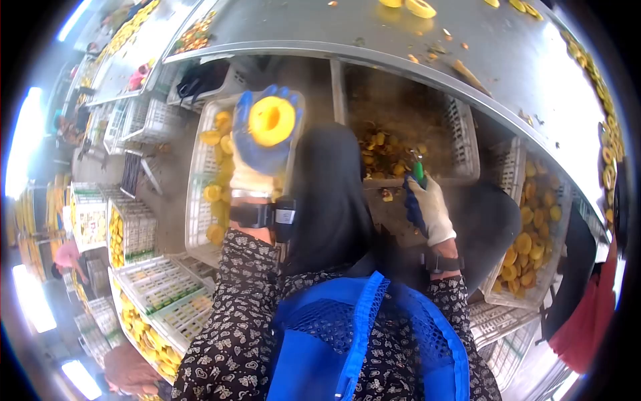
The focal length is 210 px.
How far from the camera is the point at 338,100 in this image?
0.453 m

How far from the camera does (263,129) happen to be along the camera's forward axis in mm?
272

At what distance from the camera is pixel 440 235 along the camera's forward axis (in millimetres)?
285

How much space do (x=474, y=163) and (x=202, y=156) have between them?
31.16 inches

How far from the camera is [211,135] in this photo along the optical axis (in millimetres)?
588

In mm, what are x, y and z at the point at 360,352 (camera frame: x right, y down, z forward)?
(34, 116, 132)

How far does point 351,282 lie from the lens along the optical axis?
0.257 m

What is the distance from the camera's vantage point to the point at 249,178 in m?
0.275

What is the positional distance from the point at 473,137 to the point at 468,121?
45 millimetres

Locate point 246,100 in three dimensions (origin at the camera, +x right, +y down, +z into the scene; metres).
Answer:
(-0.106, -0.158, 0.258)

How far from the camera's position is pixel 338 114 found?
453mm

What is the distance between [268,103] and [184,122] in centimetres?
94.9

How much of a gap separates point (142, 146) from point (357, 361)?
166.6cm

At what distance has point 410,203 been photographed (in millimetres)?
337

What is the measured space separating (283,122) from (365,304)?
0.257 meters

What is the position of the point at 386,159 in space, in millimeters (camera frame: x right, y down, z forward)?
(207, -147, 587)

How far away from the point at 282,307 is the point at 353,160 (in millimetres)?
261

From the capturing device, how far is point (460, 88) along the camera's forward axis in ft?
0.757
